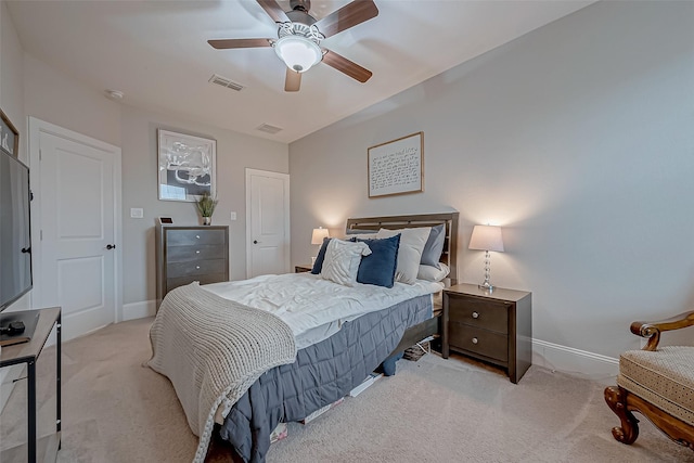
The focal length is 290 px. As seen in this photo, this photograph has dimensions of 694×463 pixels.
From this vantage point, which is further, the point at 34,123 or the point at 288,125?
the point at 288,125

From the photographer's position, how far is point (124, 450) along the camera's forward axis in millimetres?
1452

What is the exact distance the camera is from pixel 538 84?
233cm

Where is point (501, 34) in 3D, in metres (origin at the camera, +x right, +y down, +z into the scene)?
(1.28, -1.63, 2.38)

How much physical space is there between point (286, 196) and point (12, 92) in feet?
10.8

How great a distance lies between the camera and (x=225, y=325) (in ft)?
4.74

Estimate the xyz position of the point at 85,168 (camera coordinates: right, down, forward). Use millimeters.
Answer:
(-2847, -684, 3125)

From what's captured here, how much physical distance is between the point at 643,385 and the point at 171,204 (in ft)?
15.5

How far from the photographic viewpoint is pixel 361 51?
8.38 feet

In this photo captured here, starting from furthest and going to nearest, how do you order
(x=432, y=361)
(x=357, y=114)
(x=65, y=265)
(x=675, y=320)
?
(x=357, y=114) > (x=65, y=265) > (x=432, y=361) > (x=675, y=320)

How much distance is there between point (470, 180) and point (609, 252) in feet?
3.90

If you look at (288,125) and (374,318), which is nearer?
(374,318)

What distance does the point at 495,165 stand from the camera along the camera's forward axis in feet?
8.52

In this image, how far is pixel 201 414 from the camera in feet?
4.18

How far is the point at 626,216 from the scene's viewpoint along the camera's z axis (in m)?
1.96

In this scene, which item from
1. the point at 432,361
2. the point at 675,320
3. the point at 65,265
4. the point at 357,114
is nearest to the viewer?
the point at 675,320

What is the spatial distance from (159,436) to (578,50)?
373 centimetres

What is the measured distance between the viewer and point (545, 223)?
7.59ft

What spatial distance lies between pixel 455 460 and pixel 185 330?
1544 mm

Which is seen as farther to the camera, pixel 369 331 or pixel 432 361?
pixel 432 361

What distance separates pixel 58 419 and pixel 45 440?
0.09 m

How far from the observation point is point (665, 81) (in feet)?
5.98

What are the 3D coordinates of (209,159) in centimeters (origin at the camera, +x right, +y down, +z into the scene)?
(-202, -106, 424)
